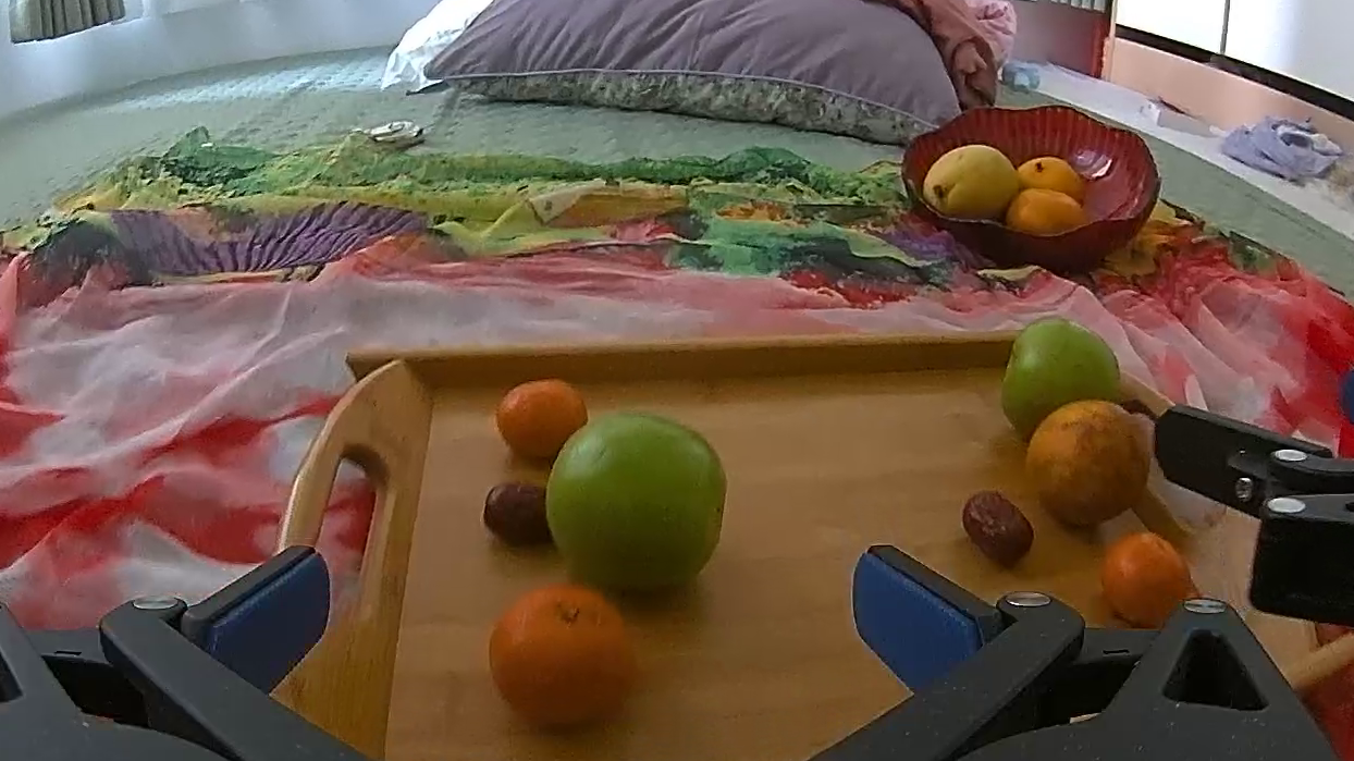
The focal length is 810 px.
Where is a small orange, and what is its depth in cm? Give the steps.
Location: (537, 417)
Endpoints: (510, 448), (568, 383)
Span in pixels = sqrt((568 - 510)**2 + (448 - 383)**2) = 87 px
Real span ~ 3.4 cm
Distance = focal length * real span / span in pixels = 810 * 3.4 / 87 = 31.7 cm
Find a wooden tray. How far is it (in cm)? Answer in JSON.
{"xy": [846, 441], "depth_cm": 34.0}
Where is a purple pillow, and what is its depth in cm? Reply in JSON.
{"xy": [622, 14], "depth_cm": 94.1}
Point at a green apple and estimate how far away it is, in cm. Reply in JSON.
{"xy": [1063, 363], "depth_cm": 30.7}
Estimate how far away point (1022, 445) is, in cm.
33.2
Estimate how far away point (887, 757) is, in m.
0.063
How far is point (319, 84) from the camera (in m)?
1.204
